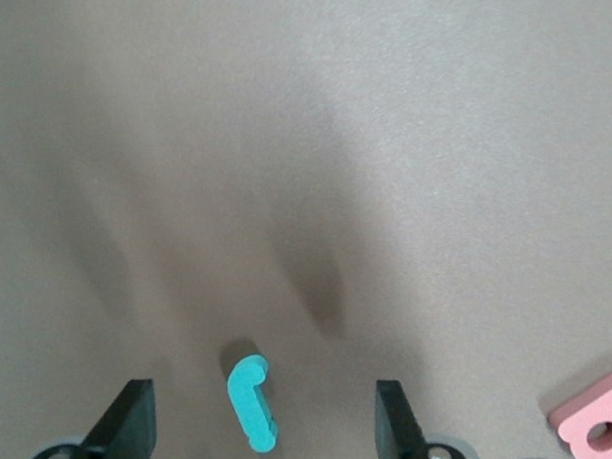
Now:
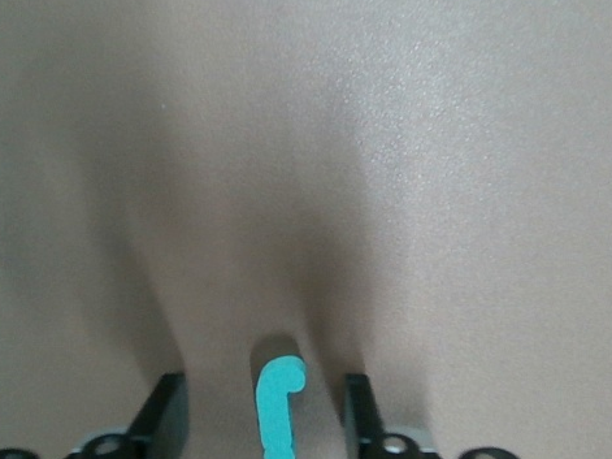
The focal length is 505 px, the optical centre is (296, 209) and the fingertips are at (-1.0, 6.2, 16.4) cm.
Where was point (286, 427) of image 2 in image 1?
[262, 414]
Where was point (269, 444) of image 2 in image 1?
[251, 431]
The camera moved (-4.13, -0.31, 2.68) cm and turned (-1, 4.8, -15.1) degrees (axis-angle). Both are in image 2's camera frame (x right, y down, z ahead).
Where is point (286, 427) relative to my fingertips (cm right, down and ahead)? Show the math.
Match in image 1: (262, 414)
Lens distortion: small
With the camera's turn undone = (262, 414) rotated by (1, -4.8, 15.1) degrees = (168, 385)
Parallax in x = 168 - 286 = -118 px
Pixels from centre = 168 - 296 = -128 px
Depth = (focal length * move right - pixels from centre * move ahead) / parallax = (505 * (-4.13) - (-128) * 2.68) / (-118) = (-2085.65 - (-343.04)) / (-118) = -1742.61 / (-118) = 14.8 cm
Right of the camera = (x - centre x) * depth / focal length = (286 - 296) * 14.8 / 505 = -0.3 cm
Down from the camera = (y - centre y) * depth / focal length = (427 - 209) * 14.8 / 505 = 6.4 cm
From the fingertips = (right, down, depth) - fingertips = (-0.3, 6.4, 14.8) - (-1.0, 6.2, 16.4) = (0.7, 0.2, -1.6) cm
Between the fingers? yes
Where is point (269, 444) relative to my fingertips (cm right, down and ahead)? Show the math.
Match in image 1: (251, 431)
Lens distortion: small
With the camera's turn undone = (251, 431) rotated by (1, -4.8, 15.1) degrees = (153, 399)
Parallax in x = 153 - 269 = -116 px
Pixels from centre = 153 - 296 = -143 px
Depth = (focal length * move right - pixels from centre * move ahead) / parallax = (505 * (-4.13) - (-143) * 2.68) / (-116) = (-2085.65 - (-383.24)) / (-116) = -1702.41 / (-116) = 14.7 cm
Right of the camera = (x - centre x) * depth / focal length = (269 - 296) * 14.7 / 505 = -0.8 cm
Down from the camera = (y - centre y) * depth / focal length = (444 - 209) * 14.7 / 505 = 6.8 cm
From the fingertips = (right, down, depth) - fingertips = (-0.8, 6.8, 14.7) - (-1.0, 6.2, 16.4) = (0.2, 0.6, -1.7) cm
Between the fingers? yes
